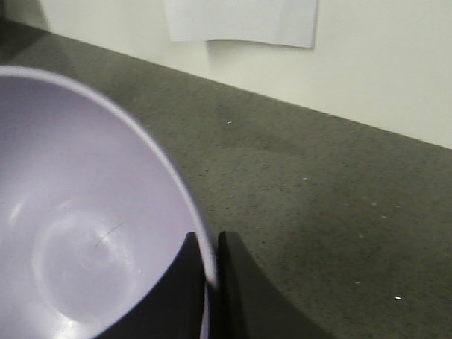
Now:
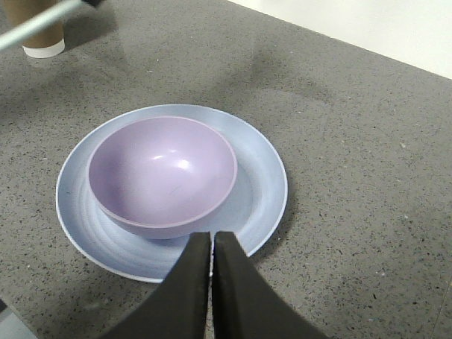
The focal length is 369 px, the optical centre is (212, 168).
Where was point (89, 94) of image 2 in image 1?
hidden
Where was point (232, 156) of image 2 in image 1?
hidden
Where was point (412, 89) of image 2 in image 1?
[369, 157]
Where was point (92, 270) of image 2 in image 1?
out of view
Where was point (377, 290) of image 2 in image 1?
out of view
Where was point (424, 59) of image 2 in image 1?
[379, 120]
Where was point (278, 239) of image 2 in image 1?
out of view
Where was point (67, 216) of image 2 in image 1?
out of view
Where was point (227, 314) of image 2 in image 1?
on the gripper
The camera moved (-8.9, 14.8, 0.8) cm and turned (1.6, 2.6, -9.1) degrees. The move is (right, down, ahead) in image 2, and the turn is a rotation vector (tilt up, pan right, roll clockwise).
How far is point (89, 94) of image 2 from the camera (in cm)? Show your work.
Same point in image 1: hidden, so can't triangulate
Estimated depth ≈ 50.8 cm
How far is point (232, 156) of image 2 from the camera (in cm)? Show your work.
Same point in image 1: hidden, so can't triangulate
Estimated depth ≈ 34.8 cm
